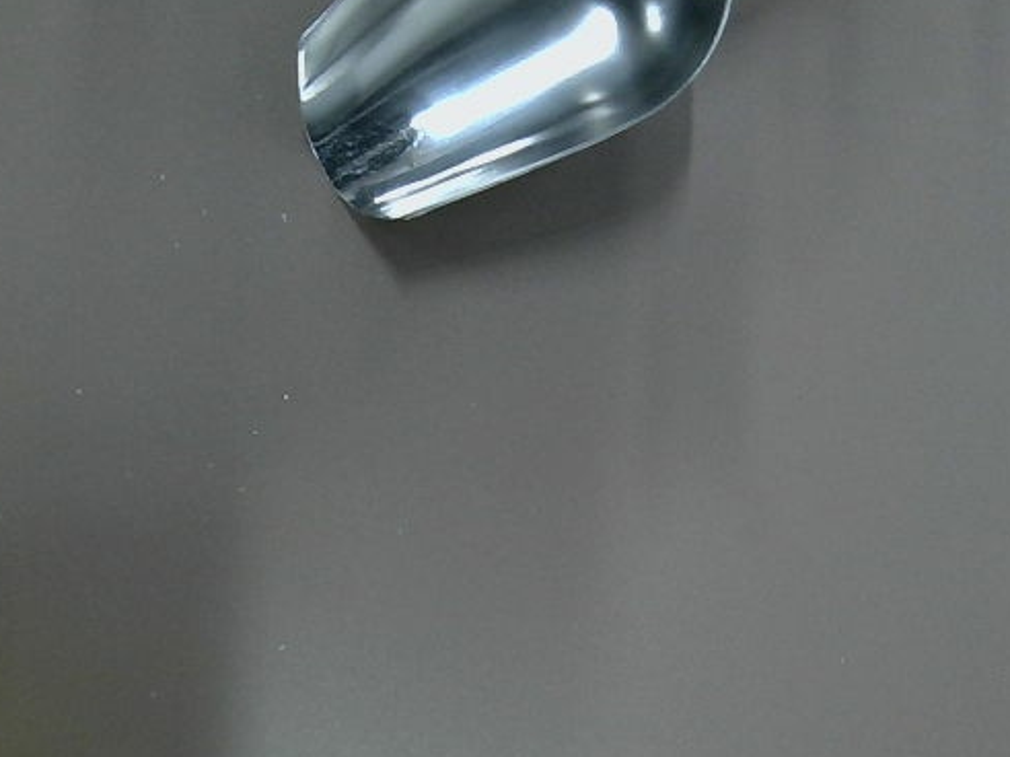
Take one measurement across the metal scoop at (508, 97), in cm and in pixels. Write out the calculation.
True size ≈ 12.5 cm
Edge pixels: (299, 97), (675, 97)
Size in pixels = 675 - 299 = 376 px
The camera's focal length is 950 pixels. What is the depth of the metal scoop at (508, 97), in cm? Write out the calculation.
Depth = focal length · true size / size in pixels = 950 · 12.5 / 376 = 31.6 cm
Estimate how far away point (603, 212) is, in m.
0.339
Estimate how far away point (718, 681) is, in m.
0.340
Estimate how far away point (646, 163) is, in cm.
34.0
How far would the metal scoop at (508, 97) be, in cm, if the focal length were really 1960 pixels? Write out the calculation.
Depth = focal length · true size / size in pixels = 1960 · 12.5 / 376 = 65.2 cm
